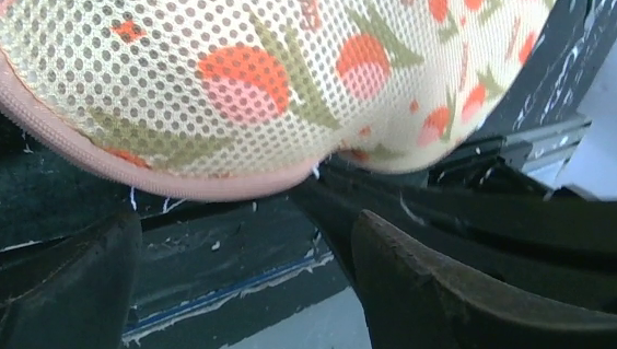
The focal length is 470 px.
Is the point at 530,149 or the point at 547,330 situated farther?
the point at 530,149

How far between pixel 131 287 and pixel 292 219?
6.51 inches

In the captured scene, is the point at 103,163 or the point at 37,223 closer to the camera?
the point at 103,163

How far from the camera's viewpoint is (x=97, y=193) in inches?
7.27

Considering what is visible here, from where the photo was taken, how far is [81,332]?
0.10m

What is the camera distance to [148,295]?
24.1 cm

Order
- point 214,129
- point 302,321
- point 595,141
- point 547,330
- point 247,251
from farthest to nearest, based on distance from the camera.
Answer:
1. point 595,141
2. point 302,321
3. point 247,251
4. point 214,129
5. point 547,330

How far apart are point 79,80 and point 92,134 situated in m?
0.01

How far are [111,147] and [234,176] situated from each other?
41 millimetres

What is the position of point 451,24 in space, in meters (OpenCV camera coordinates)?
(0.057, -0.061, 0.197)

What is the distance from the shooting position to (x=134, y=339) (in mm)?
247

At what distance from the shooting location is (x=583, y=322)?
6.6 cm

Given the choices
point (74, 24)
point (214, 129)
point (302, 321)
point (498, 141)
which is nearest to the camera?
point (74, 24)

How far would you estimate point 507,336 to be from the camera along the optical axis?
6.7 centimetres

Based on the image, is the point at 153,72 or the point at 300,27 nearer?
the point at 153,72

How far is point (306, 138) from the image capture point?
0.15 meters

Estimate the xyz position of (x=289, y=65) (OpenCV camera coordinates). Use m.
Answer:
(-0.006, -0.032, 0.136)

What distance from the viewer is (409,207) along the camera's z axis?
6.86 inches

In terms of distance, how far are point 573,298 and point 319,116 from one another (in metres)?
0.09

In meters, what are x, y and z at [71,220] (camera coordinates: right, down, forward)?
(-0.096, 0.019, 0.182)

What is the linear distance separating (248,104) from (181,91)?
2.1cm

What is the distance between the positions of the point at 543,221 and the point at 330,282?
238 mm

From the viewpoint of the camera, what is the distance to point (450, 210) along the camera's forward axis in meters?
0.17
